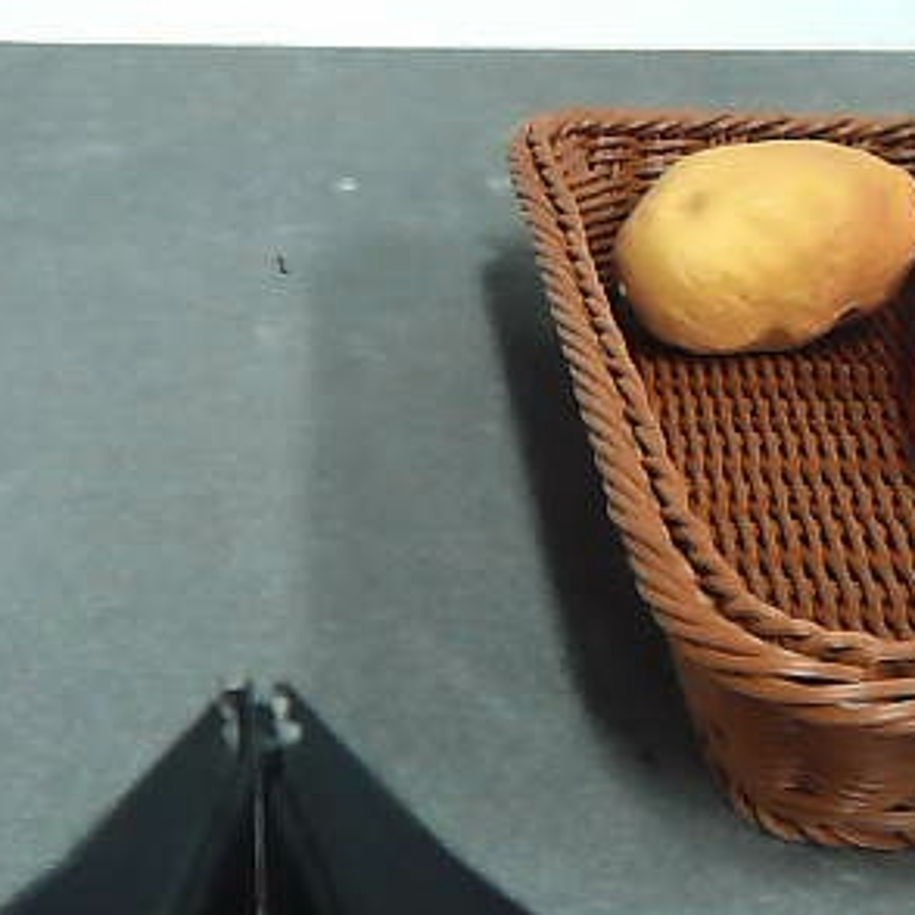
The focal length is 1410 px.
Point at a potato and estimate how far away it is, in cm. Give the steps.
Location: (767, 241)
Endpoints: (763, 141), (776, 349)
Size in pixels = √((776 - 763)² + (349 - 141)²) = 208 px
Actual size ≈ 6.2 cm
Distance = focal length × actual size / size in pixels = 1410 × 6.2 / 208 = 42.0 cm
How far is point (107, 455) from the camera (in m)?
0.389
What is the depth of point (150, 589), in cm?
33.8
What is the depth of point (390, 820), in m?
0.101
